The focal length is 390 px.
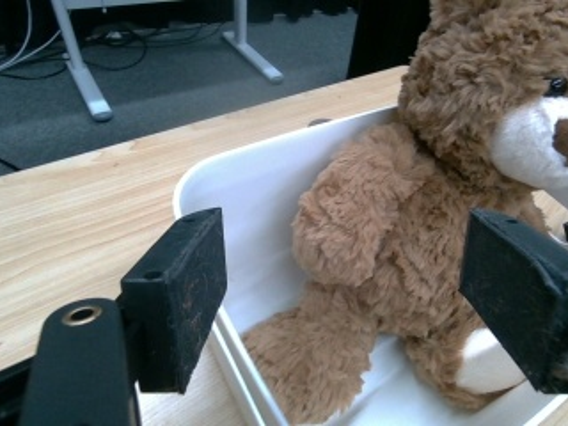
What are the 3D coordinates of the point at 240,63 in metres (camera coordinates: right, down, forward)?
(-0.203, -0.711, 1.838)

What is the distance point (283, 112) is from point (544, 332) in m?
0.47

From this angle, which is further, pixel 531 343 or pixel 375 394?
pixel 375 394

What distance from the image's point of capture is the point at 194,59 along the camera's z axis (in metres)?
1.81

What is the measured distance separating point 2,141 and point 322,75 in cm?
131.1

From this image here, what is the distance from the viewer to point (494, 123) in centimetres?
19.2

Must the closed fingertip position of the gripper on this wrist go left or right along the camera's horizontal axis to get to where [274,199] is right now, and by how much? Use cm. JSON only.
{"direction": "left", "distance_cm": 2.2}

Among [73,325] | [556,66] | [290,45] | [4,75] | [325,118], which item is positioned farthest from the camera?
[290,45]

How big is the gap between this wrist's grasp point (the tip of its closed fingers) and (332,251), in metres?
0.11

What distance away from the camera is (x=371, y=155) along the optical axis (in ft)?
0.76

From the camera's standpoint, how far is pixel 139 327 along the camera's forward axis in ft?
0.23

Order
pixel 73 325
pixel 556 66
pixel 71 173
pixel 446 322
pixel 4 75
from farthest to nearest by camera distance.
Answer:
pixel 4 75 → pixel 71 173 → pixel 446 322 → pixel 556 66 → pixel 73 325

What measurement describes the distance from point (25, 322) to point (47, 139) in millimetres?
1259

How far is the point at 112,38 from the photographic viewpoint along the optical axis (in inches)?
72.28

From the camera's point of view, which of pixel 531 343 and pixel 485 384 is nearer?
pixel 531 343

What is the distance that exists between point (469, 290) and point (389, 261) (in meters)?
0.14

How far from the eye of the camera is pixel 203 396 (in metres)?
0.27

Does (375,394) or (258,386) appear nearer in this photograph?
(258,386)

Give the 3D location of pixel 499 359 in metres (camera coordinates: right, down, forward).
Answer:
(0.137, 0.093, 0.236)

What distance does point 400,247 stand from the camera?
0.23 metres

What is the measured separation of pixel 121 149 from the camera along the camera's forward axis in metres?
0.43

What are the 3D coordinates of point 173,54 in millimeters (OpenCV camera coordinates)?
(-513, -740, 1819)

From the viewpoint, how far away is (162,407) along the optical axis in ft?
0.86

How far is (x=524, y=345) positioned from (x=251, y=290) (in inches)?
9.92

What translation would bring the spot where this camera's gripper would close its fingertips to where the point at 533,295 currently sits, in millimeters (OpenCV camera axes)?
(32, 8, -42)

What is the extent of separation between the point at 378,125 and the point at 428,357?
163 millimetres

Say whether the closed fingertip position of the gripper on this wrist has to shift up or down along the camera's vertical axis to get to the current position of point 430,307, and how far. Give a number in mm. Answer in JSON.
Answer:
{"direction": "down", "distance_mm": 52}
